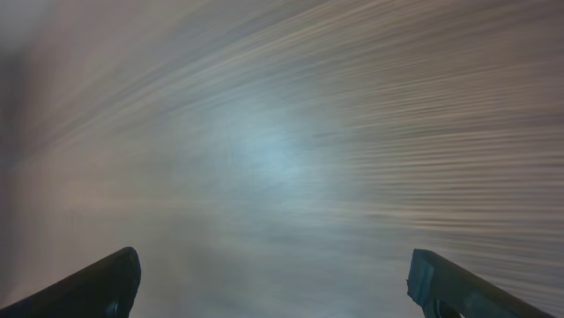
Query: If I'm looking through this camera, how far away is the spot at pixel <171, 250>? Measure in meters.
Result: Around 0.28m.
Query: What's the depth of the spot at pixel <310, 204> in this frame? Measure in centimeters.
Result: Roughly 20cm.
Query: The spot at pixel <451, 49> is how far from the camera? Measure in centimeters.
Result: The camera is 15cm from the spot at pixel <451, 49>.
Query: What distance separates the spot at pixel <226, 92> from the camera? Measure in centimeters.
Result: The spot at pixel <226, 92> sits about 25cm away.
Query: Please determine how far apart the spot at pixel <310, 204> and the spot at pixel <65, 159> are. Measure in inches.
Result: About 17in apart.
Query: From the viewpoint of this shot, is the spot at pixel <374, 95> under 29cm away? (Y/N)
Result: Y.
